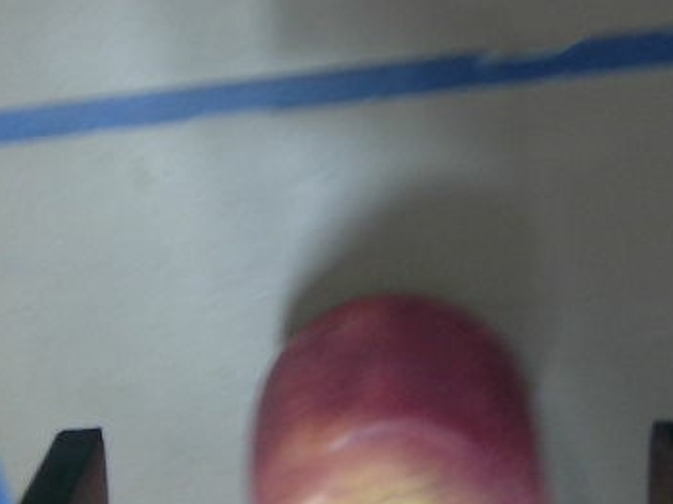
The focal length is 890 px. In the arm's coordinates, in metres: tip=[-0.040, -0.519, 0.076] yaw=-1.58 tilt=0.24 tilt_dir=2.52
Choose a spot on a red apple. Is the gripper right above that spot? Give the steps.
Red apple: pixel (398, 449)
Where the gripper would land: (394, 236)
Offset right in the picture ≈ 0.004 m
Offset up in the picture ≈ -0.024 m
Picture right, in the arm's axes = (cos(yaw), sin(yaw)) = (cos(-1.58), sin(-1.58)) = (-0.009, -1.000)
Picture up, in the arm's axes = (-sin(yaw), cos(yaw)) = (1.000, -0.009)
Move = offset right × picture right + offset up × picture up = 0.004 × (-0.009, -1.000) + (-0.024) × (1.000, -0.009) = (-0.024, -0.004) m
Target = tip + move = (-0.040, -0.519) + (-0.024, -0.004) = (-0.064, -0.523) m
Distance to move = √((-0.024)² + (-0.004)²) = 0.024 m
Lined up (within 0.02 m)? 0.024 ≥ 0.02, so no
